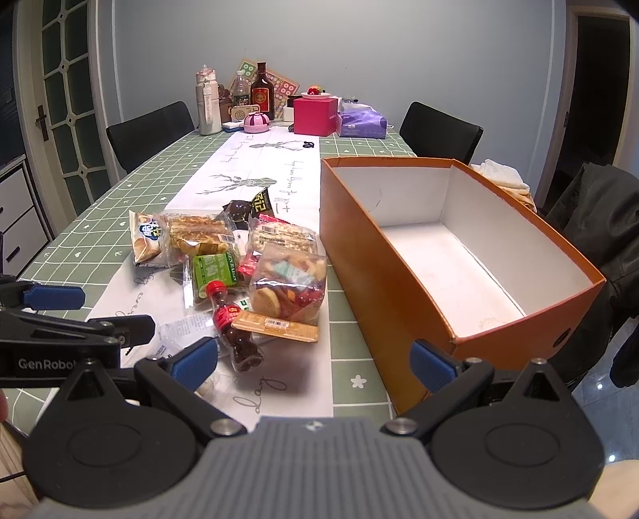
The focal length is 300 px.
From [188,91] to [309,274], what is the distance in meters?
1.23

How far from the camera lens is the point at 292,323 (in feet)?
0.81

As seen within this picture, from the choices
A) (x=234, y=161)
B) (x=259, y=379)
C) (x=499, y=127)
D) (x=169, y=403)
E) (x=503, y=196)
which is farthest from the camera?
(x=499, y=127)

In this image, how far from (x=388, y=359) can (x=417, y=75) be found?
3.953 feet

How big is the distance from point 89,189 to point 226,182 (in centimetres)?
155.3

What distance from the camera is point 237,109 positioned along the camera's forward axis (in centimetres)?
103.3

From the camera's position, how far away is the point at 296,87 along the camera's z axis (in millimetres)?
1052

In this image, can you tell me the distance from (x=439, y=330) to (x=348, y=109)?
2.914ft

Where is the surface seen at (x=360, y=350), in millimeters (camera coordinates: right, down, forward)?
(43, 77, 277)

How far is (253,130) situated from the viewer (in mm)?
908

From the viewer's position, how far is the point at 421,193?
1.398 ft

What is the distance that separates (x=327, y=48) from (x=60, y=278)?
115.8 cm

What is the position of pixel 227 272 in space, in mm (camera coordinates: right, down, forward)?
(-96, 3, 315)

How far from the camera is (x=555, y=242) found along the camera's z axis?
24.4 cm

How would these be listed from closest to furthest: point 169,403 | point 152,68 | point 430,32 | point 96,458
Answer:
point 96,458 < point 169,403 < point 430,32 < point 152,68

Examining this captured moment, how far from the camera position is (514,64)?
34.08 inches

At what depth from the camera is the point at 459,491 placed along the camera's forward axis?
3.5 cm

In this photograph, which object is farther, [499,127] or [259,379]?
[499,127]

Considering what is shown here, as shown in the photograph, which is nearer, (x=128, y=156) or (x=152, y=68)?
(x=128, y=156)

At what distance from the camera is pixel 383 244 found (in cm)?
21.8

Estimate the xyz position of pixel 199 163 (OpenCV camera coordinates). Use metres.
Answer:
(-0.297, -0.274, 0.694)

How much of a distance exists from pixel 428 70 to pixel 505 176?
0.53m

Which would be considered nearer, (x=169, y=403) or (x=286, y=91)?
(x=169, y=403)
